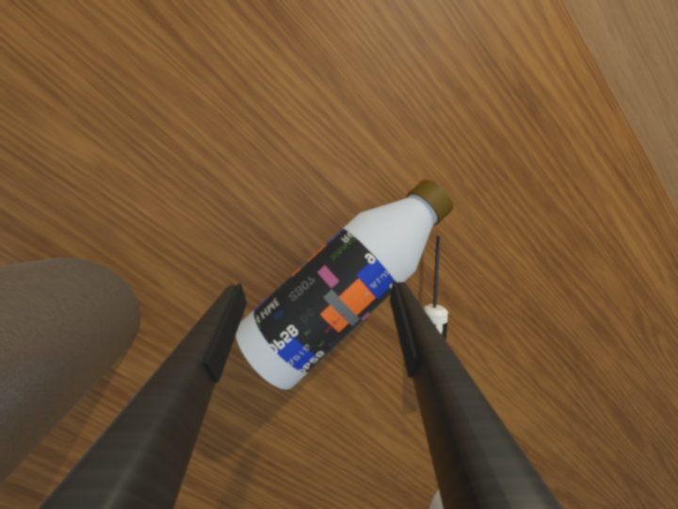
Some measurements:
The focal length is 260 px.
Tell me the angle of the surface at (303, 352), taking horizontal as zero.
approx. 11 deg
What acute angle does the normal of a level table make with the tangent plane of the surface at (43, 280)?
approx. 4 deg
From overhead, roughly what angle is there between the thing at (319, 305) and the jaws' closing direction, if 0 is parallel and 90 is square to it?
approx. 40 deg
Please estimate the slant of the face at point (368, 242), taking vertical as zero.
approx. 54 deg
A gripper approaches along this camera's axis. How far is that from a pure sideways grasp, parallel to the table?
approx. 75 deg
